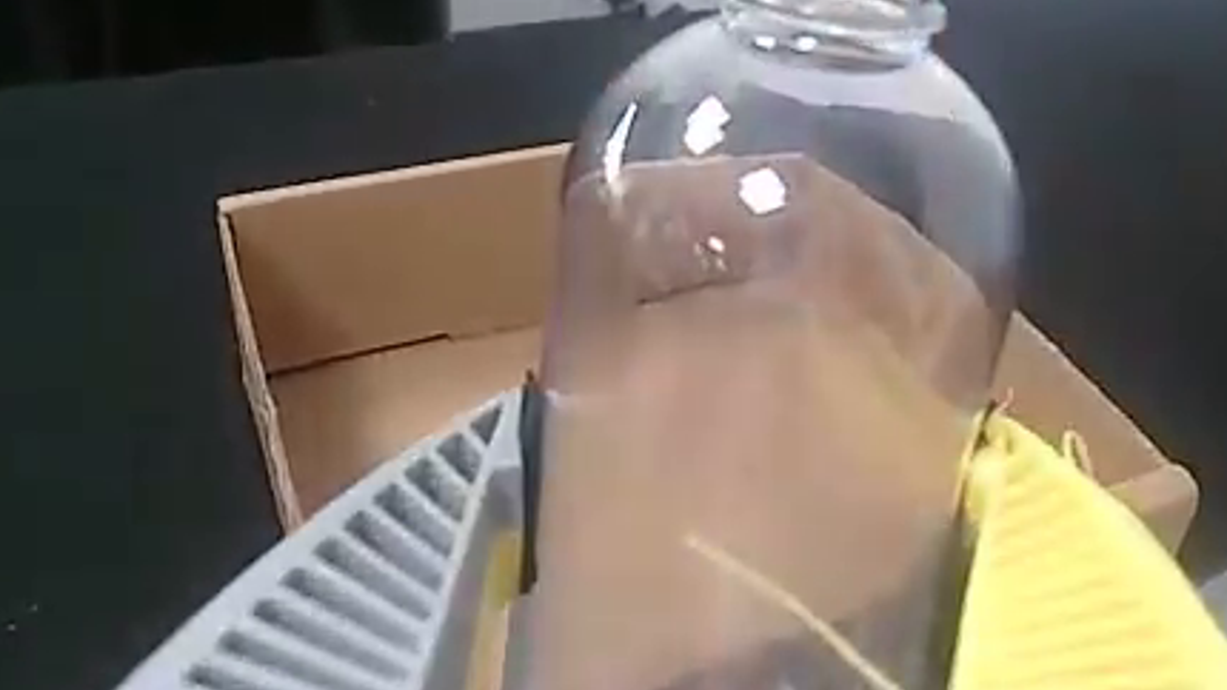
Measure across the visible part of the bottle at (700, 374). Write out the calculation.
True size ≈ 3.7 cm
Edge pixels: (546, 356), (980, 409)
Size in pixels = √((980 - 546)² + (409 - 356)²) = 437 px
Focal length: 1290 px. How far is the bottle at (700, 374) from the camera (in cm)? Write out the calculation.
Distance from the camera = focal length × true size / size in pixels = 1290 × 3.7 / 437 = 10.9 cm
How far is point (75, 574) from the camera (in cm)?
28.1
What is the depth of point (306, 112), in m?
0.452
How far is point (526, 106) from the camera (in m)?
0.465
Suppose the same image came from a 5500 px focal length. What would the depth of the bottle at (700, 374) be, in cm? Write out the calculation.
Distance from the camera = focal length × true size / size in pixels = 5500 × 3.7 / 437 = 46.6 cm
